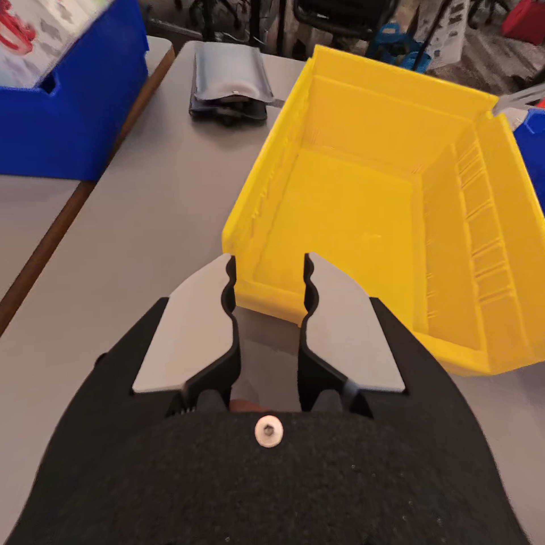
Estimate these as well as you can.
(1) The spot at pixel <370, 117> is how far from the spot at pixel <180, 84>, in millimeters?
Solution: I'd say 309 mm.
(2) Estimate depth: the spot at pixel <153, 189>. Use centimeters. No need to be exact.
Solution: The spot at pixel <153, 189> sits about 27 cm away.
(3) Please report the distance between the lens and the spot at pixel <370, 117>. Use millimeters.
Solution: The depth is 288 mm.
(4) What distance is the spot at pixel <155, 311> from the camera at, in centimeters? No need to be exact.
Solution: I'd say 9 cm.
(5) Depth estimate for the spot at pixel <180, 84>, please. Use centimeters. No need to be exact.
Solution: That's 37 cm.
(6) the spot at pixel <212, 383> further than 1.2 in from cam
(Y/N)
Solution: Y.
